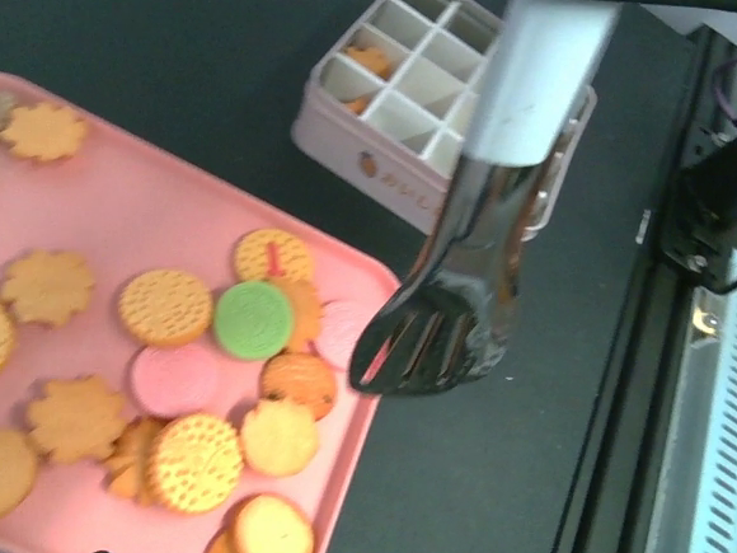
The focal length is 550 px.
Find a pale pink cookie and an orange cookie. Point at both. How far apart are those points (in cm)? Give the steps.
Pale pink cookie: at (174, 373), depth: about 29.1 cm
Orange cookie: at (76, 422), depth: about 25.9 cm
Gap in the image plane: about 4.0 cm
Depth gap = 29.1 - 25.9 = 3.2 cm
Total distance = sqrt(gap in the image plane^2 + depth gap^2) = sqrt(4.0^2 + 3.2^2) = 5.1 cm
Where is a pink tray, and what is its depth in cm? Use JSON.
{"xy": [121, 204], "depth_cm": 32.7}
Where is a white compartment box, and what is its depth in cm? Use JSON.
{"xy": [390, 92], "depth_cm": 37.2}
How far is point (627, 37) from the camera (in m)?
0.608
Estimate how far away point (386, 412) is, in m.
0.329
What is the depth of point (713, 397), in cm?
41.5
